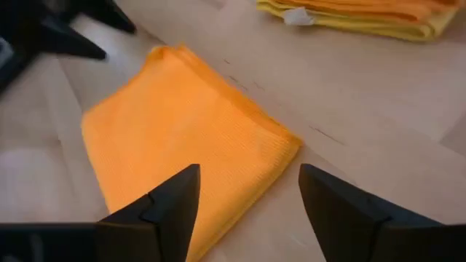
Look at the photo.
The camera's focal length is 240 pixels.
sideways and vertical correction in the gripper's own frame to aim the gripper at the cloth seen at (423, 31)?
11.2 centimetres to the right and 6.4 centimetres up

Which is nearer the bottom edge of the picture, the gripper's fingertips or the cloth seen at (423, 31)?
The gripper's fingertips

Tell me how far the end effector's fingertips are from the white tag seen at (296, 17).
Roughly 14.9 centimetres

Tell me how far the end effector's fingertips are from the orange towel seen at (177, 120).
Roughly 12.1 centimetres

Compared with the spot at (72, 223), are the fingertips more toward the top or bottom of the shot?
Top

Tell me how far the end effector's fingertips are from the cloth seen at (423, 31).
Roughly 14.6 centimetres

